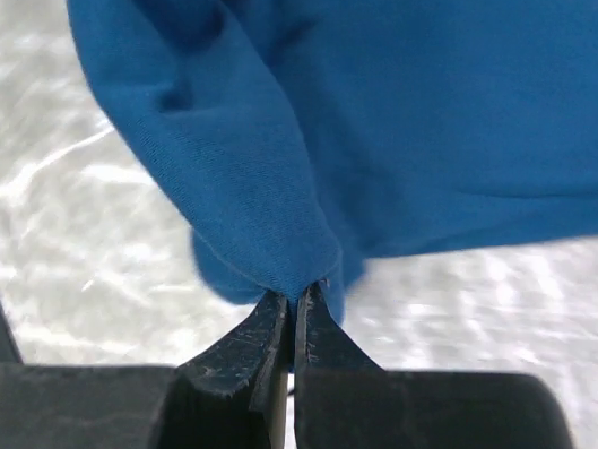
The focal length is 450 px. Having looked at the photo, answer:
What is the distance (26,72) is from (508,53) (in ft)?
1.02

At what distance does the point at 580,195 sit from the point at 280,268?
8.47 inches

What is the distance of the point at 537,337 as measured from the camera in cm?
28.0

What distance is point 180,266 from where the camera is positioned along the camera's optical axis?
310mm

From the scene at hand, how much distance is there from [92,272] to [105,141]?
9.3 centimetres

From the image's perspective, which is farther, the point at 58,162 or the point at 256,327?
the point at 58,162

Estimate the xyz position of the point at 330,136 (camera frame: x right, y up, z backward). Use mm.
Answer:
(20, 55, -279)

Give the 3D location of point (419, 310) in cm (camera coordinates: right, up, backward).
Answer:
(8.0, -5.7, -28.9)

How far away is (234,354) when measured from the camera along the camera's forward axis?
84 millimetres

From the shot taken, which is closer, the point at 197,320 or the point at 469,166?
the point at 469,166

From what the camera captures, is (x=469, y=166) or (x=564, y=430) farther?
(x=469, y=166)

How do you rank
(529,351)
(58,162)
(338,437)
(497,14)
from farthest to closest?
(58,162) → (529,351) → (497,14) → (338,437)

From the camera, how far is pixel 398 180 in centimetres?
27.4

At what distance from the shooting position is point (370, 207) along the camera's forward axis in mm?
280

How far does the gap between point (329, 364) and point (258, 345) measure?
0.02 m

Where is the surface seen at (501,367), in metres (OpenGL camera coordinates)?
(0.133, -0.094, -0.285)

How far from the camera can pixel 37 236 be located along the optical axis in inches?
12.75

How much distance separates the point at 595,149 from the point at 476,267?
0.313 feet

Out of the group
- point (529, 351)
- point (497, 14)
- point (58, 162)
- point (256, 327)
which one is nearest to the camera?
point (256, 327)

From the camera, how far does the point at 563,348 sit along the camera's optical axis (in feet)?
0.91

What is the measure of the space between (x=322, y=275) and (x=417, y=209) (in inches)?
5.91

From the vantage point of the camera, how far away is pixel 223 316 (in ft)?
1.02

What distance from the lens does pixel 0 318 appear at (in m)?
0.34
